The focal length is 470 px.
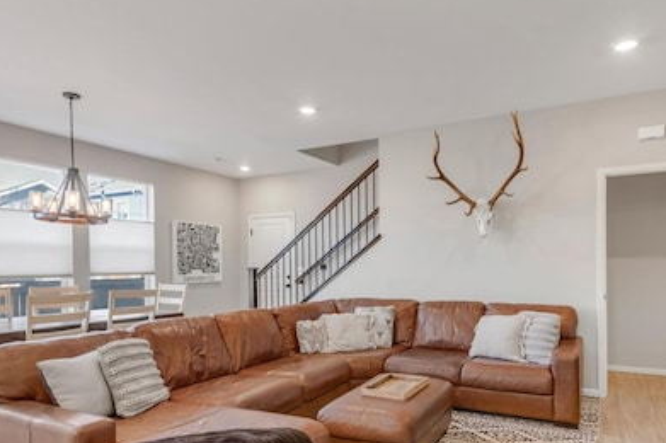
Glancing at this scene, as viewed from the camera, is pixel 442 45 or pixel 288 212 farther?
pixel 288 212

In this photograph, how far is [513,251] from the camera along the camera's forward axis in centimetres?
463

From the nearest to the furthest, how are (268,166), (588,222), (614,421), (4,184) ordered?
(614,421), (588,222), (4,184), (268,166)

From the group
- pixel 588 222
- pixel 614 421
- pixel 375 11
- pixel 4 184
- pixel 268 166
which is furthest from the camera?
pixel 268 166

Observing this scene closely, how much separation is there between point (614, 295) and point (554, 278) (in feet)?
3.94

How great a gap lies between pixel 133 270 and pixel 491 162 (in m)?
4.63

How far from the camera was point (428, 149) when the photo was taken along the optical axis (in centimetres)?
521

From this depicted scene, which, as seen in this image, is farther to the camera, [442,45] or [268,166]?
[268,166]

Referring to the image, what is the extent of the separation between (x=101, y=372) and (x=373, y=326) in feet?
8.29

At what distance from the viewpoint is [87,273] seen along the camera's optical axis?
18.6 feet

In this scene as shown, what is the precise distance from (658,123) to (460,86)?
1769 mm

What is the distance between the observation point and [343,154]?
7.10 meters

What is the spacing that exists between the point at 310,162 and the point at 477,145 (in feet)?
8.91

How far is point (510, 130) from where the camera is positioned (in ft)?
15.5

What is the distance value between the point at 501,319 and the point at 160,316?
129 inches

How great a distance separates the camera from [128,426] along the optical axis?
91.0 inches

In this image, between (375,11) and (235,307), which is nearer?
(375,11)

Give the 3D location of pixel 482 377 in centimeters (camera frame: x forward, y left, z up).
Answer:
(353, -118, -123)

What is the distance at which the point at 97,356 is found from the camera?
2553mm

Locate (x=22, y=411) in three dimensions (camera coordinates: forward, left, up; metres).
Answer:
(2.09, 1.41, -0.87)

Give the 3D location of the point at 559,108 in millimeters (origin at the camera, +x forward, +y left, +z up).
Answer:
(4483, -2154, 1054)

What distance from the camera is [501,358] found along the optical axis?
3.69m

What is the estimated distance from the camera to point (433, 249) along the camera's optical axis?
16.7ft
